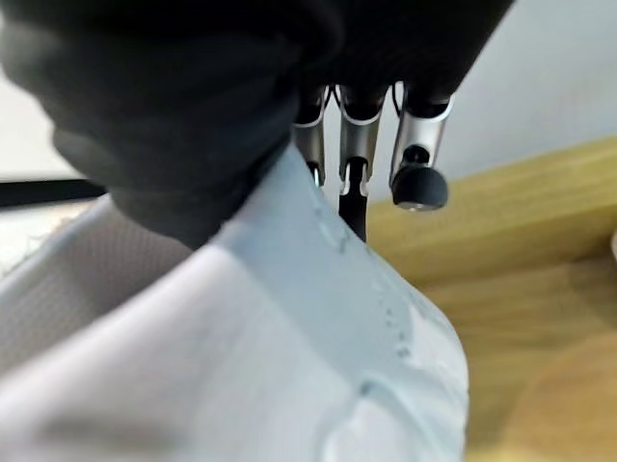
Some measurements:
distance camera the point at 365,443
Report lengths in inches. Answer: approx. 2.5 in
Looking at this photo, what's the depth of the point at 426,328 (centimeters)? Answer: approx. 9.7 cm
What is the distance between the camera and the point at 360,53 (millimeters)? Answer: approx. 64 mm
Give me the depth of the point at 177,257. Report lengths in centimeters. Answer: approx. 8.3 cm
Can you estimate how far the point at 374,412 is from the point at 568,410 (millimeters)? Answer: approx. 146 mm
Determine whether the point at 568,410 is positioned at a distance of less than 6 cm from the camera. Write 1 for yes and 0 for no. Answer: 0
